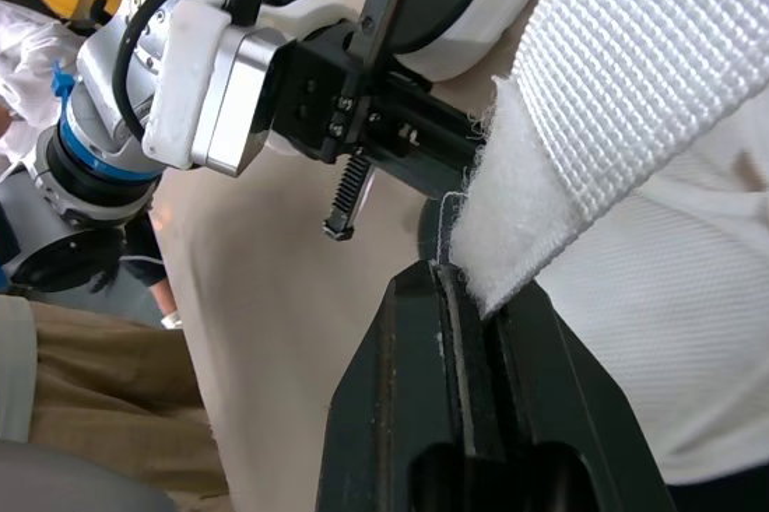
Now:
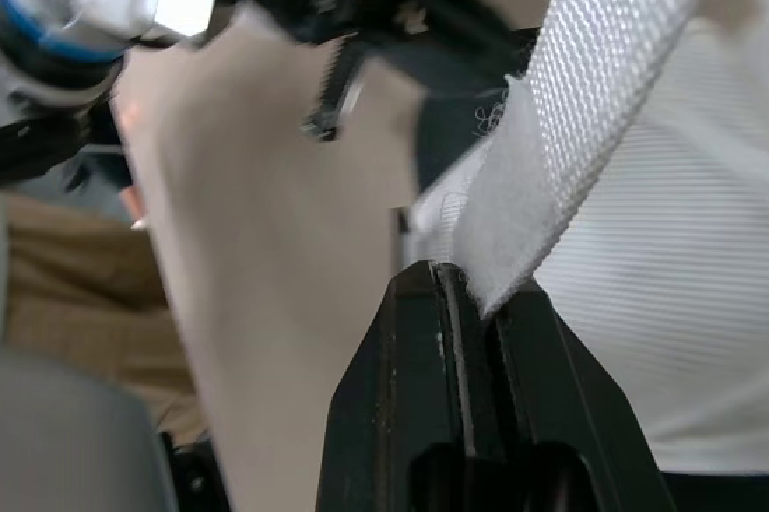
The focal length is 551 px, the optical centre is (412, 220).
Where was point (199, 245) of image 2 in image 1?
[227, 342]
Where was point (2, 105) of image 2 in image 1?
[56, 223]
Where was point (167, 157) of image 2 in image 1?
[196, 262]
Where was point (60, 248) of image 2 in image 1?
[86, 352]
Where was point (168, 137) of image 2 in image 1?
[198, 244]
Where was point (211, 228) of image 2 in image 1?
[239, 326]
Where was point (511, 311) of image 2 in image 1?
on the gripper
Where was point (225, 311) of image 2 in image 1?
[253, 404]
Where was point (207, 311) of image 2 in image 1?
[235, 405]
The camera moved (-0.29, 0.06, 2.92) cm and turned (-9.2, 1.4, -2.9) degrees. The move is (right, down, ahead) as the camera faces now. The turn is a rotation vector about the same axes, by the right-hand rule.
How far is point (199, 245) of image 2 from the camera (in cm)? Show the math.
Match in image 1: (227, 342)
Lens distortion: small
Corrected for the turn = (227, 342) rotated by (9.2, -1.4, 2.9) degrees = (212, 243)
Disparity in x = 212 - 199 = 13 px
Pixels from centre = 212 - 412 = -200 px
Depth = (focal length * move right - pixels from centre * move ahead) / disparity = (551 * (-0.29) - (-200) * 2.92) / 13 = (-159.79 - (-584)) / 13 = 424.21 / 13 = 32.6 cm
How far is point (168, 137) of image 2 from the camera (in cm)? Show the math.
Match in image 1: (198, 244)
Lens distortion: small
Corrected for the turn = (198, 244) rotated by (9.2, -1.4, 2.9) degrees = (182, 144)
Disparity in x = 182 - 168 = 14 px
Pixels from centre = 182 - 412 = -230 px
Depth = (focal length * move right - pixels from centre * move ahead) / disparity = (551 * (-0.29) - (-230) * 2.92) / 14 = (-159.79 - (-671.6)) / 14 = 511.81 / 14 = 36.6 cm
